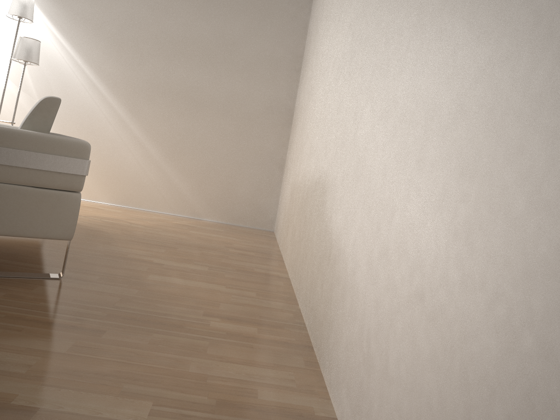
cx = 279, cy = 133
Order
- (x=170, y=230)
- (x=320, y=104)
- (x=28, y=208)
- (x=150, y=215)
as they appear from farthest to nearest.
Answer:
(x=150, y=215), (x=170, y=230), (x=320, y=104), (x=28, y=208)

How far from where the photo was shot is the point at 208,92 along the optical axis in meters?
4.60

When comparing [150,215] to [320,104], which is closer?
[320,104]

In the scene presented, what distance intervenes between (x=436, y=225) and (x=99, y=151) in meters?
4.19

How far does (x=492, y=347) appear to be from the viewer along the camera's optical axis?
58 cm

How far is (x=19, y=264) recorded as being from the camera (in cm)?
208

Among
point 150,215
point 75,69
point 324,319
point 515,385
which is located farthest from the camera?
point 75,69

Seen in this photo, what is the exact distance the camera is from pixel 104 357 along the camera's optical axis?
1.33 metres

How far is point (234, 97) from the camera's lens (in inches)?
182

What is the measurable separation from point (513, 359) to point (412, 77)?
2.19 ft

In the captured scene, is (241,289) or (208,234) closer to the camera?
(241,289)

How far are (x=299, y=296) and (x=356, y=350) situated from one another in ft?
3.60

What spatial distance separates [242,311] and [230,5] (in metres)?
3.38

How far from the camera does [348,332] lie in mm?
1246

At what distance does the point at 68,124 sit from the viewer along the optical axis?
4.50 meters

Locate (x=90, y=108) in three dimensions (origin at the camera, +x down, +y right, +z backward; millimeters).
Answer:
(-235, -1790, -4524)

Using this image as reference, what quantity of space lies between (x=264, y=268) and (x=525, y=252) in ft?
7.92

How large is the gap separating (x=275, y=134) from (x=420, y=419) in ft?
12.8

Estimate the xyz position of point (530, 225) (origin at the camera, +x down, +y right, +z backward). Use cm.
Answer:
(10, 28, -55)

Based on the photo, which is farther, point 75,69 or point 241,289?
point 75,69

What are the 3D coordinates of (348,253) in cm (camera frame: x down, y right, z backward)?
(35, 20, -140)

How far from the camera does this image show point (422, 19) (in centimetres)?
108

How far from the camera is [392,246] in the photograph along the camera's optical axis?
3.33ft
